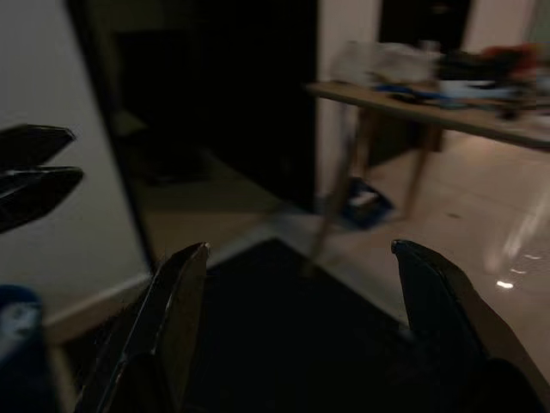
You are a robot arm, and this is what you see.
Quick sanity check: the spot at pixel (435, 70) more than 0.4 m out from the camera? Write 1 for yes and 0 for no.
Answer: 1
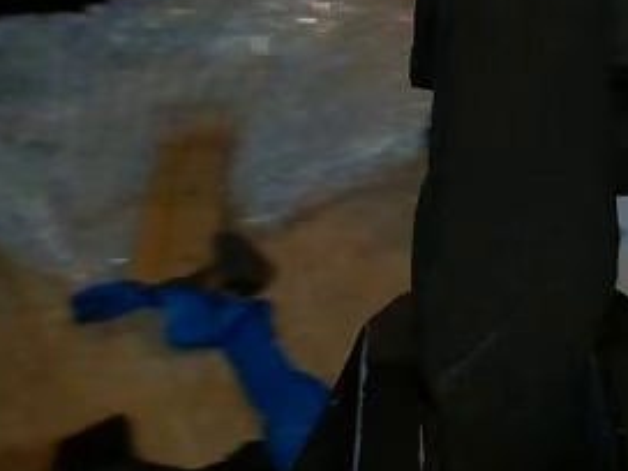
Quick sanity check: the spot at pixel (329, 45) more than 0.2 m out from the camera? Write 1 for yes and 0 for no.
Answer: 1
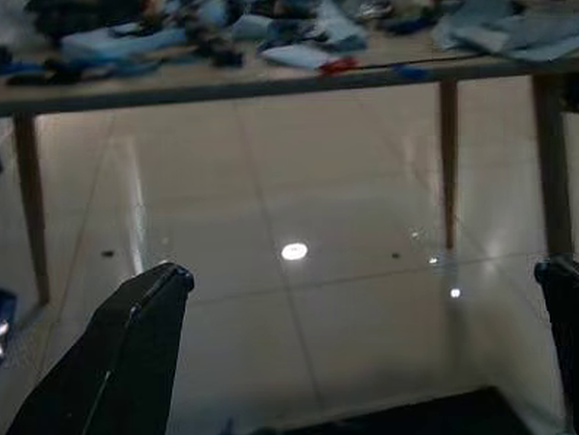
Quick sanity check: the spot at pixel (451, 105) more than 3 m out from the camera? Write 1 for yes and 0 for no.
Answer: 0
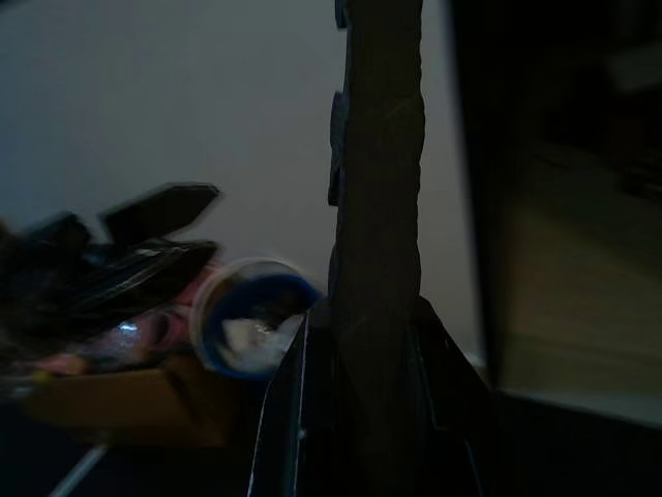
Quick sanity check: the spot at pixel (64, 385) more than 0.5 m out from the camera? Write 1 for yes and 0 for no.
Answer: 1
